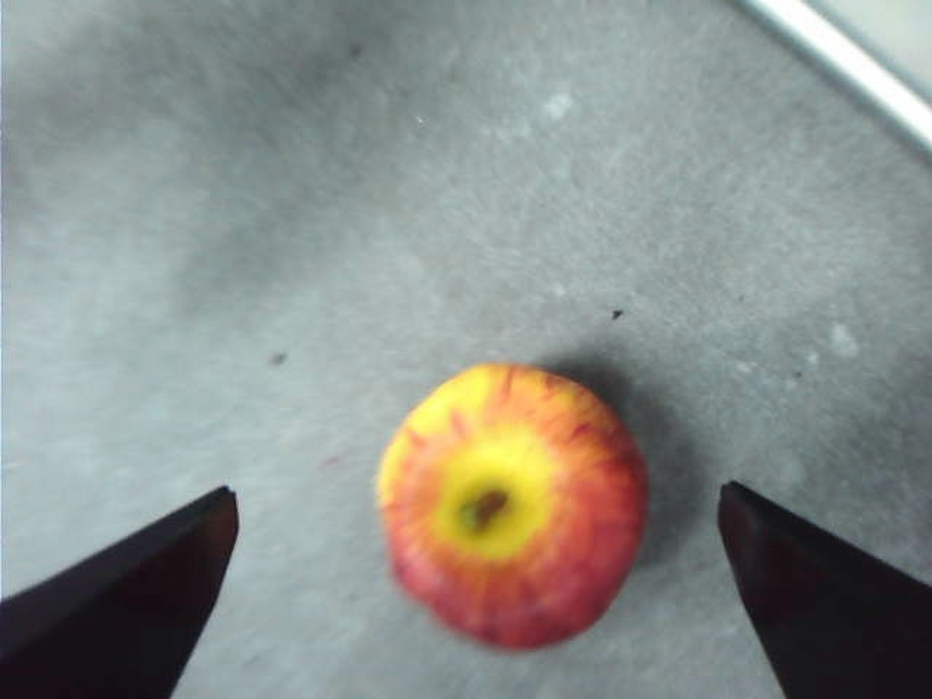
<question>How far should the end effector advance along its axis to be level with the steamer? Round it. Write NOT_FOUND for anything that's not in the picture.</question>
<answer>NOT_FOUND</answer>
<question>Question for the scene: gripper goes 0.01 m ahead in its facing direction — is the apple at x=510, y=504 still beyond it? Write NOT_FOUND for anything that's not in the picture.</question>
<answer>yep</answer>
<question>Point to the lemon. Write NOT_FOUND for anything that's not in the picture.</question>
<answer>NOT_FOUND</answer>
